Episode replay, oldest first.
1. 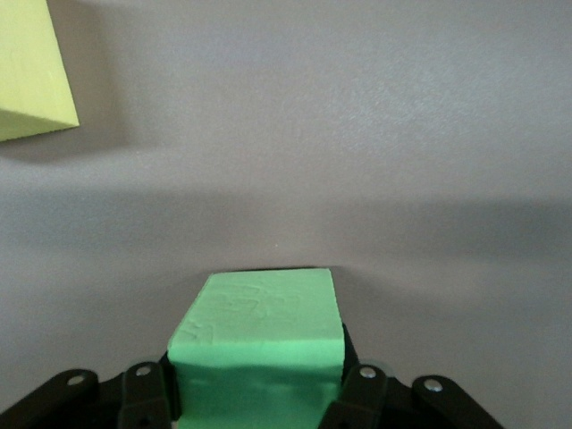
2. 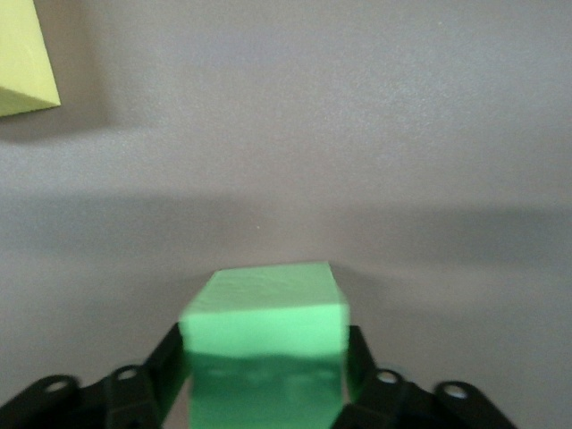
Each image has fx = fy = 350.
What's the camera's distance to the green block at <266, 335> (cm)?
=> 12.6
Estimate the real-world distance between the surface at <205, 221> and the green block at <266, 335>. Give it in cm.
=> 7.3
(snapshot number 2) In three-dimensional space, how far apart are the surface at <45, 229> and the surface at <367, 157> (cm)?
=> 16.8
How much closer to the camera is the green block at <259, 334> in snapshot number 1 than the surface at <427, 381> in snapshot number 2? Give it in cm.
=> 7.6
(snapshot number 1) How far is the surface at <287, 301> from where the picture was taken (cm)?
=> 13.9
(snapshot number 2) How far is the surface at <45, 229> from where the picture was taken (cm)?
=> 17.5
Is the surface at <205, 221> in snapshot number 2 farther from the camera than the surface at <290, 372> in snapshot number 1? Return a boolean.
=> true
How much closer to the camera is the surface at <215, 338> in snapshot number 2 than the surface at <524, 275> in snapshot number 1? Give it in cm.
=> 5.8
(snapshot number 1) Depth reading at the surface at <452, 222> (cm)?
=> 17.9
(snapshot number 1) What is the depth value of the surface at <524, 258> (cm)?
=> 18.3
